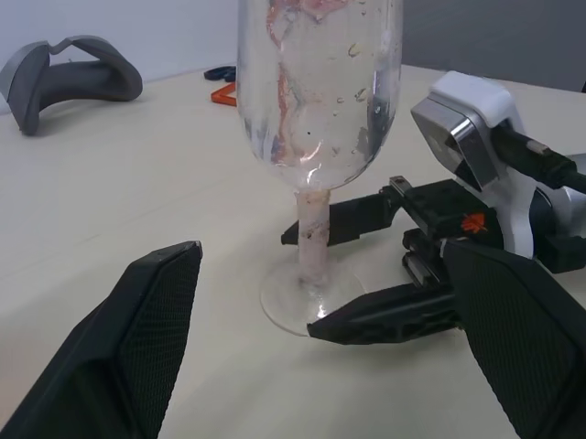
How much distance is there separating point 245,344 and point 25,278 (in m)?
0.170

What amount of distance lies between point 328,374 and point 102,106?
1.706 feet

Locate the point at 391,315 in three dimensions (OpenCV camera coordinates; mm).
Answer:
(44, 41, 160)

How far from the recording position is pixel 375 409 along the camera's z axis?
0.168 m

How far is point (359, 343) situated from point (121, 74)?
510mm

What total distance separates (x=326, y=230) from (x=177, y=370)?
0.129 m

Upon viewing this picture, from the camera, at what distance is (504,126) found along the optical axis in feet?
0.482

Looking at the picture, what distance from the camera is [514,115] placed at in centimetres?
14.5

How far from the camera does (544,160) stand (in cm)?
12.9

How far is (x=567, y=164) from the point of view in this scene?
0.124 meters

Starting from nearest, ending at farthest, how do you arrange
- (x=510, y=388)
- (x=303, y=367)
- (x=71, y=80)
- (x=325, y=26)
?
(x=510, y=388), (x=325, y=26), (x=303, y=367), (x=71, y=80)

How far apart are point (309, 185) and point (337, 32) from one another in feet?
0.199

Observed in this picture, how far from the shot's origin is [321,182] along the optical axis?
15.7 cm

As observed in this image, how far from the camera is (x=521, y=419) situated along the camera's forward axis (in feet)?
0.228

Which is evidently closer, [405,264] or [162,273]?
[162,273]

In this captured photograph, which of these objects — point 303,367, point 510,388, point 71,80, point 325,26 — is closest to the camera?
point 510,388

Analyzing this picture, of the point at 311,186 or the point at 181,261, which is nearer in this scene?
the point at 181,261

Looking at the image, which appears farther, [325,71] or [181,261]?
[325,71]

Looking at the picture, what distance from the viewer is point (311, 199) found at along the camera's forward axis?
0.175 meters

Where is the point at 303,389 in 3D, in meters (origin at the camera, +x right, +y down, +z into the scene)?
(0.006, 0.083, 0.180)

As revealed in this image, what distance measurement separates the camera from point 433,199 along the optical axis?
0.643 feet

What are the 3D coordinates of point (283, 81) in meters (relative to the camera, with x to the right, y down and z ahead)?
(-0.003, -0.054, 0.136)

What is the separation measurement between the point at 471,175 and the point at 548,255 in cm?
7.2
